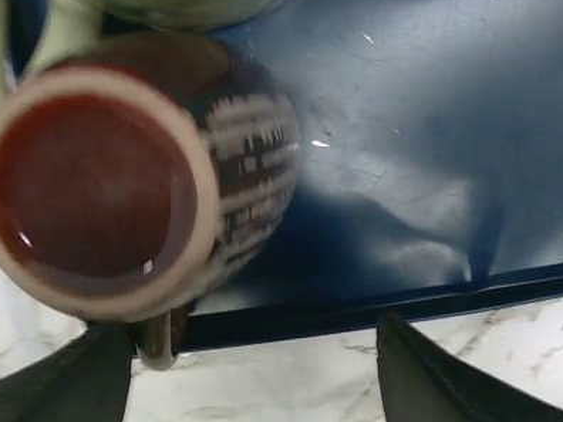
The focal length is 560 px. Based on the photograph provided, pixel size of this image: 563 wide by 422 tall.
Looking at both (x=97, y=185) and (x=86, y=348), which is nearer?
(x=97, y=185)

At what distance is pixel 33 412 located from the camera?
85 millimetres

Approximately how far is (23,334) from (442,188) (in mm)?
152

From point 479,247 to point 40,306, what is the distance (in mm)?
151

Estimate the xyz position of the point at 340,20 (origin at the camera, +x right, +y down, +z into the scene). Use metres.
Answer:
(0.017, -0.056, 0.171)

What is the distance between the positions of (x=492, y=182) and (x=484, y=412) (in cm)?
11.3

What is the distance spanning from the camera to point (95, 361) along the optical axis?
11.5cm

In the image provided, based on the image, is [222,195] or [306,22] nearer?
[222,195]

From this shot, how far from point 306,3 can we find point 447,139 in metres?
0.06

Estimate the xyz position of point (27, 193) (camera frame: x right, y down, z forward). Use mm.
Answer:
(-42, -3, 91)

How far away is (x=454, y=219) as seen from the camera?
7.14 inches

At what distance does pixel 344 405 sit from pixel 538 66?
0.13 meters

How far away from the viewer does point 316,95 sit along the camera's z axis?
174 mm

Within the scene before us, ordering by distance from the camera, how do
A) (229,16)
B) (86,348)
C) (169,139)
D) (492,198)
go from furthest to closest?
(492,198) → (229,16) → (86,348) → (169,139)

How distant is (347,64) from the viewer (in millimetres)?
173

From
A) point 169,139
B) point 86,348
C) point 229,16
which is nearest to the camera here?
point 169,139

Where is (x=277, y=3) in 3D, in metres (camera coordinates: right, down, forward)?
(-0.001, -0.061, 0.169)

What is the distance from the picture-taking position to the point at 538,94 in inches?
6.86

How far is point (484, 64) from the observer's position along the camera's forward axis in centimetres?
17.3

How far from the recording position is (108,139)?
0.09 m

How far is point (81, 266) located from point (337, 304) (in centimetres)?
11.0

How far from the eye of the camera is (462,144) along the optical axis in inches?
6.97

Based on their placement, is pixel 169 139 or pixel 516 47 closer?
pixel 169 139
